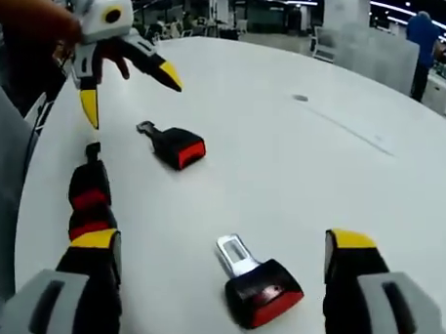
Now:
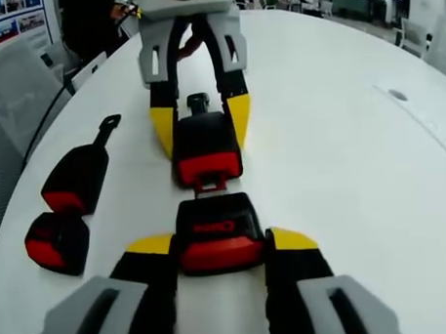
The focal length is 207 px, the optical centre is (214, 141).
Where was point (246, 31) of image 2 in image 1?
[173, 63]
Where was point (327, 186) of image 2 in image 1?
[252, 157]
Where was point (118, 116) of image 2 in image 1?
[98, 143]
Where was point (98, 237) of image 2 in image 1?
[120, 218]
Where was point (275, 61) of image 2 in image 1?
[202, 87]
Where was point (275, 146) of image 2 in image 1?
[215, 143]
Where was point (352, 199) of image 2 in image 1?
[270, 161]
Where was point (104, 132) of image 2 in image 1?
[93, 155]
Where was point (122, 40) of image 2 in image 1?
[59, 79]
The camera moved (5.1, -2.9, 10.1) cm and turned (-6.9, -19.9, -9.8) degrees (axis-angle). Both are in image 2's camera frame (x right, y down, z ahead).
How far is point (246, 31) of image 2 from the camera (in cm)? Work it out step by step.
Match in image 1: (173, 63)
Lens distortion: too large to triangulate
Depth: about 61.2 cm
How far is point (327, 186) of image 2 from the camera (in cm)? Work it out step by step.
Match in image 1: (252, 157)
Lens distortion: too large to triangulate
Depth: about 14.6 cm
